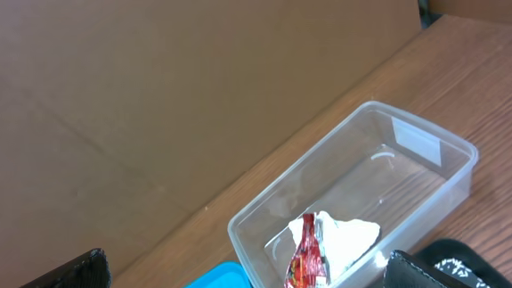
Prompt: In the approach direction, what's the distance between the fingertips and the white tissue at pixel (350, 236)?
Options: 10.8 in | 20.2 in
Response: 10.8 in

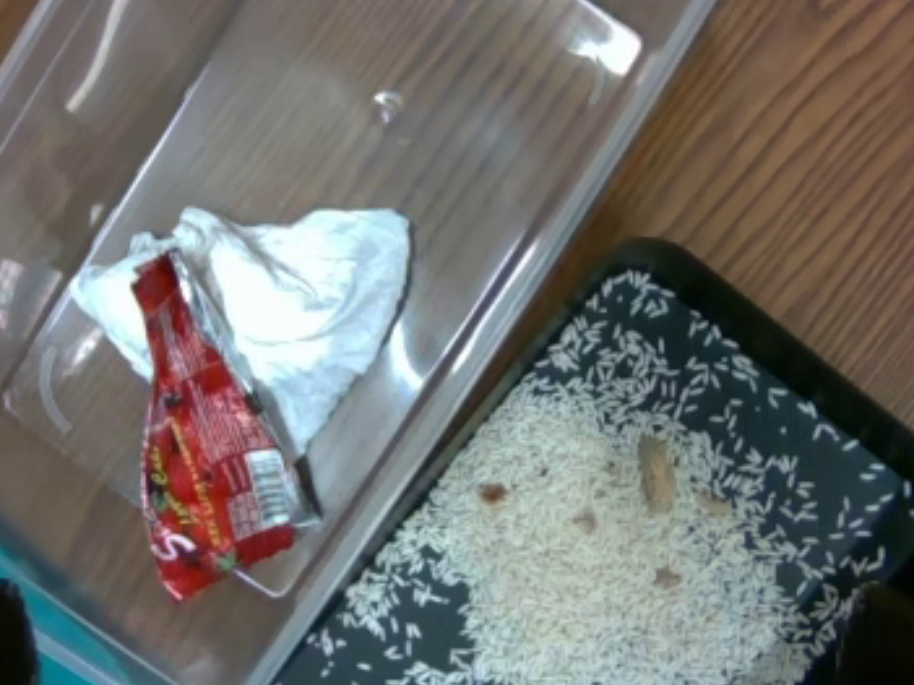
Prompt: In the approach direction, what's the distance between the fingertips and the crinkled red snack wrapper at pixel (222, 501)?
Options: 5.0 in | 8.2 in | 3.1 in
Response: 8.2 in

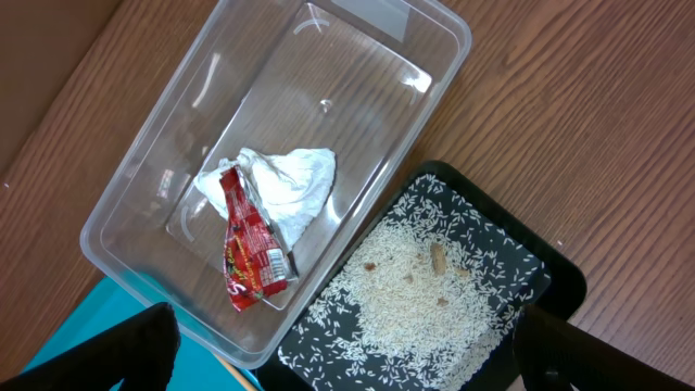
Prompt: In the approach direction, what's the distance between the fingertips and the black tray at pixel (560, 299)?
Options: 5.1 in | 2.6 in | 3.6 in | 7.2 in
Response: 7.2 in

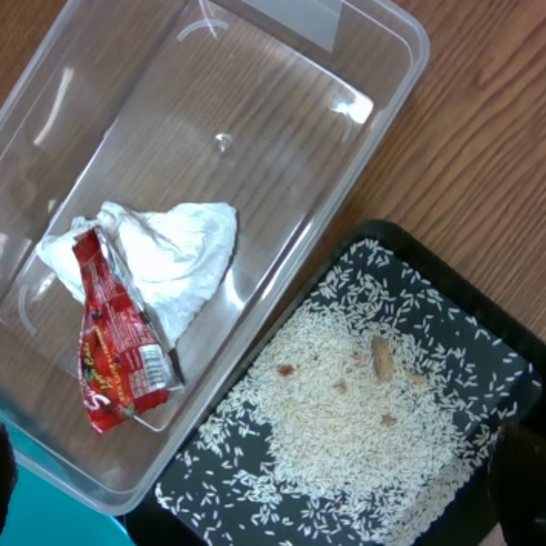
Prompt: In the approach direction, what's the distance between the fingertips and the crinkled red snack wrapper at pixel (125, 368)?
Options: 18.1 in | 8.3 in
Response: 8.3 in

